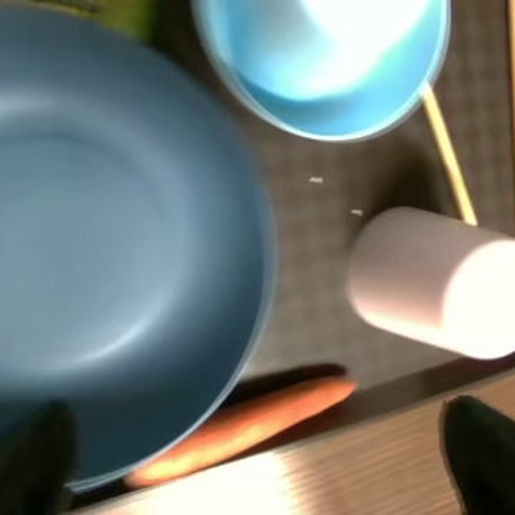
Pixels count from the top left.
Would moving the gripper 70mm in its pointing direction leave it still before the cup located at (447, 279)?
Yes

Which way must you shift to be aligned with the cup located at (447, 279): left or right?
Right

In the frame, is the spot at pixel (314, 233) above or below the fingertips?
Above

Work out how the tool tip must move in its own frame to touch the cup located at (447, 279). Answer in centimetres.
8.6cm right / 2.7cm down / 11.1cm forward

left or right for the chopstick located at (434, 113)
Right

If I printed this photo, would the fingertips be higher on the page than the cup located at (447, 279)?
No

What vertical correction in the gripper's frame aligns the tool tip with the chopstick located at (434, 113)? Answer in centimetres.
2.8cm up

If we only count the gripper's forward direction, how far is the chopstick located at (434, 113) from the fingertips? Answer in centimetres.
About 21.6cm

